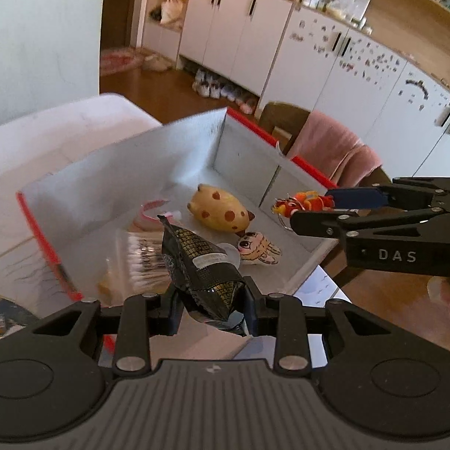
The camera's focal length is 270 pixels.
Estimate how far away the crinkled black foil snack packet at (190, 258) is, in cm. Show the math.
Real size: about 4.4 cm
Endpoints: (164, 232), (233, 302)
Size in pixels = sqrt((233 - 164)^2 + (302 - 232)^2) = 98 px
Distance = focal length * real size / size in pixels = 270 * 4.4 / 98 = 12.1 cm
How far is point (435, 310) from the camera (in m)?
1.216
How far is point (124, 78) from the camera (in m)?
2.143
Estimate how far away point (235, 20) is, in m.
1.720
